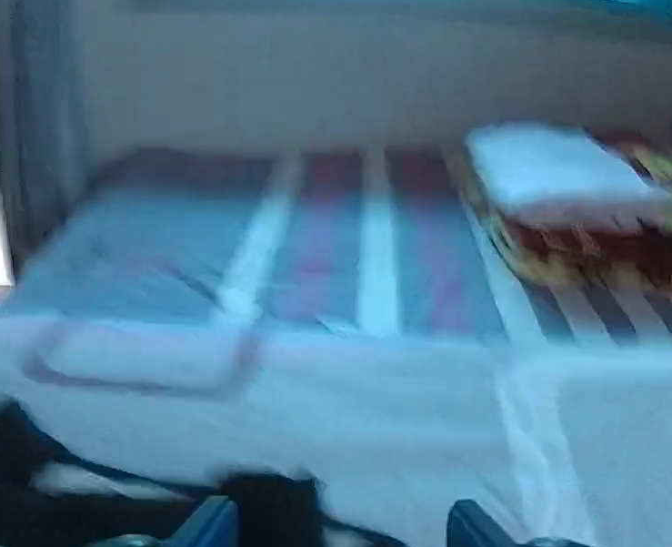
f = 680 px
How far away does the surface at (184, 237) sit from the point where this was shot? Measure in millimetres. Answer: 1203
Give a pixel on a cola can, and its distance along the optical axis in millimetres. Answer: not in this picture
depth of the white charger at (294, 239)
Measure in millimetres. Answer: no white charger in this image
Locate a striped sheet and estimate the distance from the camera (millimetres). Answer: (360, 247), 1183 millimeters
